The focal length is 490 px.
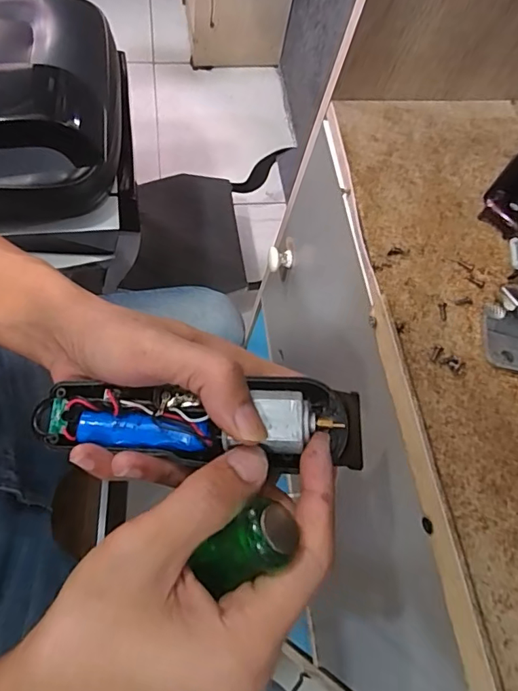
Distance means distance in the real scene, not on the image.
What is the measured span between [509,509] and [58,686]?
0.209 meters

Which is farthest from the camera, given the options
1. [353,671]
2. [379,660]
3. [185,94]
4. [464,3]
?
[185,94]

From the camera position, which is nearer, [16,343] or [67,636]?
[67,636]

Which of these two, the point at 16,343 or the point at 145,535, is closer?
the point at 145,535

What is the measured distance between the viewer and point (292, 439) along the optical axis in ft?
0.743

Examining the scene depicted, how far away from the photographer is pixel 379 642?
0.334m

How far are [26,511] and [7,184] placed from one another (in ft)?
1.364

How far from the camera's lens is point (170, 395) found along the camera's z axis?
256mm

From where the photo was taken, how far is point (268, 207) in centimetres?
138.1

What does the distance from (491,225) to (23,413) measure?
1.448ft

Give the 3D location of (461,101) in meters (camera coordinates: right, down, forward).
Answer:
(0.142, -0.176, 0.353)

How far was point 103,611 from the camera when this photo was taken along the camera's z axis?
0.192m

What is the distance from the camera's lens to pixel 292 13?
1379 millimetres

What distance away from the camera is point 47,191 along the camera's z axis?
0.630 meters

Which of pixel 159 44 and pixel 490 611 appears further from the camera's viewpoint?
pixel 159 44

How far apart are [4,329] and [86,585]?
0.546ft

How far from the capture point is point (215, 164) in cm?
142.3

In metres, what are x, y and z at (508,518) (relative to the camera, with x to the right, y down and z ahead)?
(0.114, 0.078, 0.253)

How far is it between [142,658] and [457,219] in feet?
0.939

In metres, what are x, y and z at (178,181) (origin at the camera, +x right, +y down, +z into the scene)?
(-0.207, -0.416, 1.187)

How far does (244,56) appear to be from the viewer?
1.546 m

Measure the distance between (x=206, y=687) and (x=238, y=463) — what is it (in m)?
0.077

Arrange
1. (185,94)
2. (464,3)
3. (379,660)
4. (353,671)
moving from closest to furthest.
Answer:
1. (464,3)
2. (379,660)
3. (353,671)
4. (185,94)
